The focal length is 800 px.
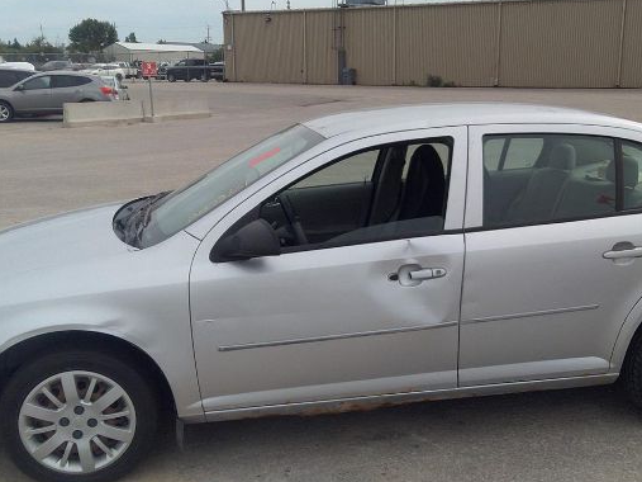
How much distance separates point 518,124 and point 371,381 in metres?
1.39

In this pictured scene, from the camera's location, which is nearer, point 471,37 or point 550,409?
point 550,409

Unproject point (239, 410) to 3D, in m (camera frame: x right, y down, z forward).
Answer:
(-0.36, 0.75, 3.57)

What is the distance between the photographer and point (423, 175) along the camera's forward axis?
3803mm

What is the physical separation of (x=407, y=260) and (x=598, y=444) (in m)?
1.33

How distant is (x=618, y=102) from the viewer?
28.5m

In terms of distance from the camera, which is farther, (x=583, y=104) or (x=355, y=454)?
(x=583, y=104)

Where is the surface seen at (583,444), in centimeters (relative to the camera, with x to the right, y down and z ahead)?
(126, 98, 376)

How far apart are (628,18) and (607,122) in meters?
40.1

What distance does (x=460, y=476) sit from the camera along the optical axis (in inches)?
139

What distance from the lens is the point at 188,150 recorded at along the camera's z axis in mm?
16285

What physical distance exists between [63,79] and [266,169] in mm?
22749

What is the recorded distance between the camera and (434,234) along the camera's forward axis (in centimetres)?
357

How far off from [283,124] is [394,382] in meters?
18.0

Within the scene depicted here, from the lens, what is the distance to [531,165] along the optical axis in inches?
150

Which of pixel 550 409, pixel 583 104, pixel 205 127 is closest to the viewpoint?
pixel 550 409

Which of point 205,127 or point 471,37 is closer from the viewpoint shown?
point 205,127

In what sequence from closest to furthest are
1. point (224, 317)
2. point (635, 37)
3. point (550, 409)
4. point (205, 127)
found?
point (224, 317) → point (550, 409) → point (205, 127) → point (635, 37)

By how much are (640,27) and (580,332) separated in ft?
132

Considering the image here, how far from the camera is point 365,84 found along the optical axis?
167 ft

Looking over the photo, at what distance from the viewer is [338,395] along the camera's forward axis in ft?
11.8

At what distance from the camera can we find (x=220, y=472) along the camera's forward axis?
365 centimetres

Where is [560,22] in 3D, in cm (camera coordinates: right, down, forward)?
(1282, -1169, 4256)
